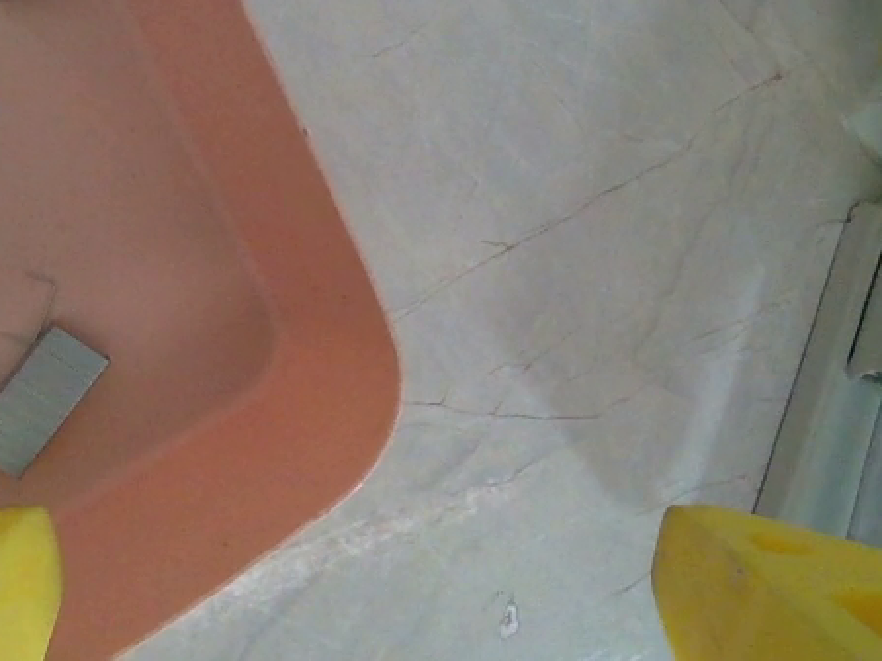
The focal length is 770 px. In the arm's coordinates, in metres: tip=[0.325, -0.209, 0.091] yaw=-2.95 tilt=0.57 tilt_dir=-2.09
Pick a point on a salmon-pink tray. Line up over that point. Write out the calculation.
Salmon-pink tray: at (304, 313)
Spot straight below the gripper: (249, 445)
Error right in the picture ≈ 0.014 m
Error up in the picture ≈ 0.023 m
Picture right, in the arm's axes = (cos(yaw), sin(yaw)) = (cos(-2.95), sin(-2.95)) = (-0.982, -0.190)
Picture up, in the arm's axes = (-sin(yaw), cos(yaw)) = (0.190, -0.982)
Move = error right · picture right + error up · picture up = 0.014 · (-0.982, -0.190) + 0.023 · (0.190, -0.982) = (-0.009, -0.025) m
Target = tip + move = (0.325, -0.209) + (-0.009, -0.025) = (0.316, -0.234) m
Distance to move = √((-0.009)² + (-0.025)²) = 0.027 m
Lined up already (within 0.02 m)? 0.027 ≥ 0.02, so no
